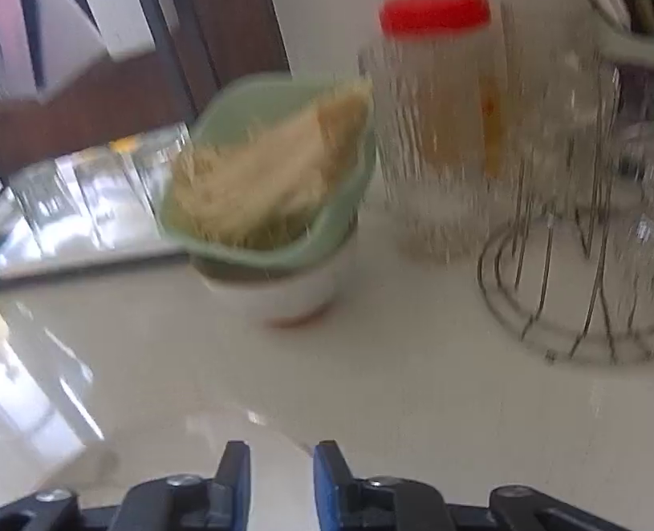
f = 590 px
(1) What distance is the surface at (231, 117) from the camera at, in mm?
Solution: It's 412 millimetres away.
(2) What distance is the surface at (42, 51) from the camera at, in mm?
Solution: It's 414 millimetres away.
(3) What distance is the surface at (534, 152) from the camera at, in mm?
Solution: It's 377 millimetres away.
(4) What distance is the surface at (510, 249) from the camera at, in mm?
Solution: It's 430 millimetres away.
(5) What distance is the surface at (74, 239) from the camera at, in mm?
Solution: It's 563 millimetres away.
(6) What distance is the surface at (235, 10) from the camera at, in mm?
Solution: It's 456 millimetres away.
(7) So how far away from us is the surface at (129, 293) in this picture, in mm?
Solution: It's roughly 488 millimetres from the lens.
